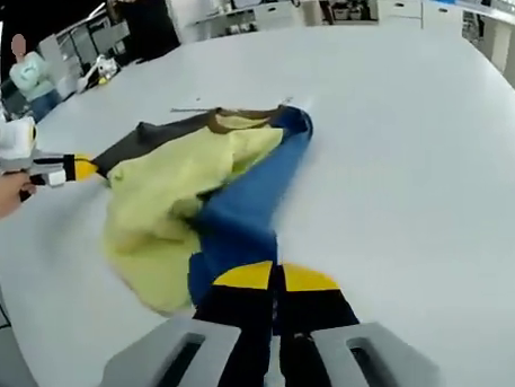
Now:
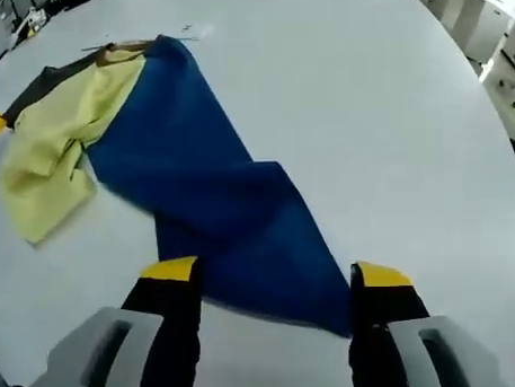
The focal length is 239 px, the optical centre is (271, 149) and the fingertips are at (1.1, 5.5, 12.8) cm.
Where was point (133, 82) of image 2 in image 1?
[269, 151]
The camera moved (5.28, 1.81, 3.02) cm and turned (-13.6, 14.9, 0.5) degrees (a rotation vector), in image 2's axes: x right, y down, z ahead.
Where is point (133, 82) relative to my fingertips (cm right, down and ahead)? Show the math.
Same point in image 1: (269, 151)
Lens distortion: too large to triangulate
Depth by eye ≈ 21.8 cm
Right of the camera ≈ -14.8 cm
Down from the camera ≈ -7.2 cm
Offset = (right, down, depth) − fingertips = (-14.8, -7.2, 21.8) − (1.1, 5.5, 12.8) = (-15.9, -12.7, 9.0) cm
Between the fingers? no
